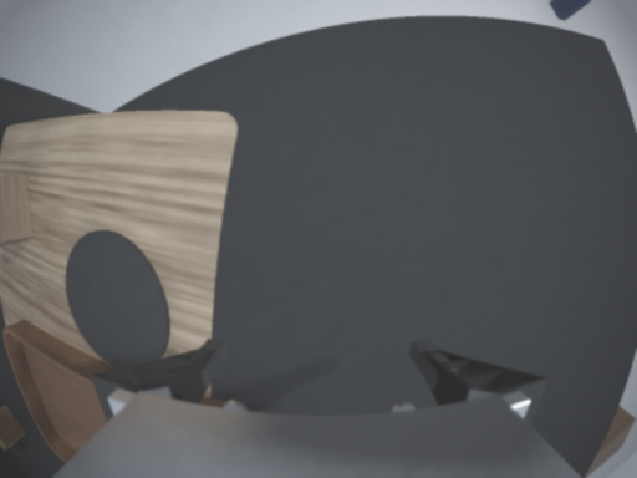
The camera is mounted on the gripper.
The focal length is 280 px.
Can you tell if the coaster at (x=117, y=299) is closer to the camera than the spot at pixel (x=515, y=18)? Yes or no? yes
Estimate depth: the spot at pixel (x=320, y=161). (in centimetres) Maybe 12.3 centimetres.
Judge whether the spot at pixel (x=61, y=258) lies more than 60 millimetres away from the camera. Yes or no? yes
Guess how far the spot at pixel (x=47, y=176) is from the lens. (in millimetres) The depth is 128 millimetres.
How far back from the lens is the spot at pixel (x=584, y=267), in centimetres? About 12.2 centimetres from the camera.
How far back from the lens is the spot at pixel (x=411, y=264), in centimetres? That's 12.6 centimetres.
